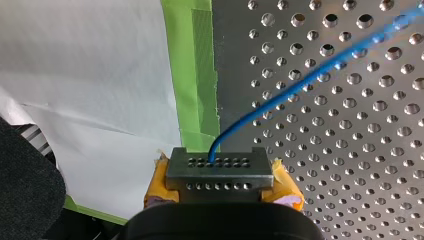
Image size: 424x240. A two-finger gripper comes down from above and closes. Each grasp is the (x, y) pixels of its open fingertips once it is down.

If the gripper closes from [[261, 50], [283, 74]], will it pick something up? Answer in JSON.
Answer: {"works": false, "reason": "misses"}

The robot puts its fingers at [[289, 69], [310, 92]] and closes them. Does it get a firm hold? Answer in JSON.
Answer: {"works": true}

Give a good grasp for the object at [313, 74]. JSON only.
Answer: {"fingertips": [[293, 63], [313, 93]]}

